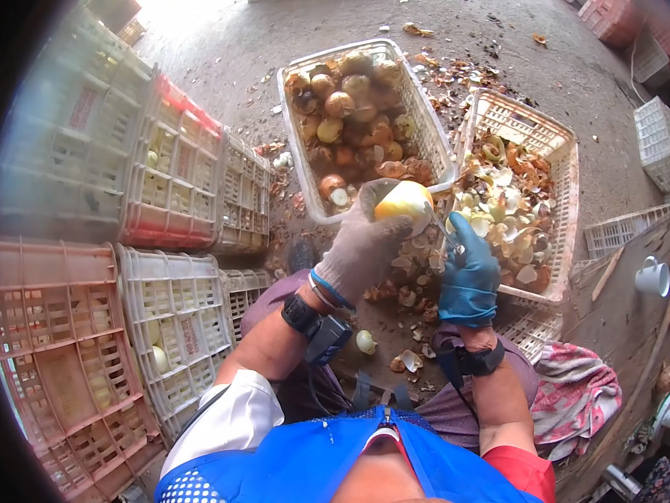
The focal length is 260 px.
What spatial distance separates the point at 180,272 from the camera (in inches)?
17.19

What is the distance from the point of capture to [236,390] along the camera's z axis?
0.754ft

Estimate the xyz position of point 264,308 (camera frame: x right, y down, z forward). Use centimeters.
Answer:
(-11.1, 8.6, 38.5)

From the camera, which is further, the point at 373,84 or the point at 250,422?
the point at 373,84

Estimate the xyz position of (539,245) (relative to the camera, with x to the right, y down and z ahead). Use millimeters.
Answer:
(535, -21, 524)

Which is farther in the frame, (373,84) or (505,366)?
(373,84)

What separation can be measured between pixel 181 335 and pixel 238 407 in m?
0.263

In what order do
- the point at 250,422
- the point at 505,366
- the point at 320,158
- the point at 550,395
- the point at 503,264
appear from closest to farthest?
the point at 250,422 < the point at 505,366 < the point at 550,395 < the point at 503,264 < the point at 320,158

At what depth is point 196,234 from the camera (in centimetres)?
51.0

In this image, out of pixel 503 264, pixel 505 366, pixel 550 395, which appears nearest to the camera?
pixel 505 366

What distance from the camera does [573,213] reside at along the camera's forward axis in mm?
440

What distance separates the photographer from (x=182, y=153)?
44.7cm

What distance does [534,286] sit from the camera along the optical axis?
54.0cm

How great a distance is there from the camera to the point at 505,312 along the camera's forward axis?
0.683 m

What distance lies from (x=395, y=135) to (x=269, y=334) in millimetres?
609

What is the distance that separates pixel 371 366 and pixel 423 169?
2.054 feet

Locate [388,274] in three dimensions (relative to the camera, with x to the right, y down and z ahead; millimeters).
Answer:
(154, 67, 738)

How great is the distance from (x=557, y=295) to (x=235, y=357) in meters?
0.682

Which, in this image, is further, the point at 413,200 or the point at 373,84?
the point at 373,84

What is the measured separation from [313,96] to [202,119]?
0.988 ft

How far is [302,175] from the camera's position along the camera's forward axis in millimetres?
569

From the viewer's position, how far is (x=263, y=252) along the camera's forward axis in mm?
826

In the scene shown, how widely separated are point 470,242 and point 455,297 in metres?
0.073
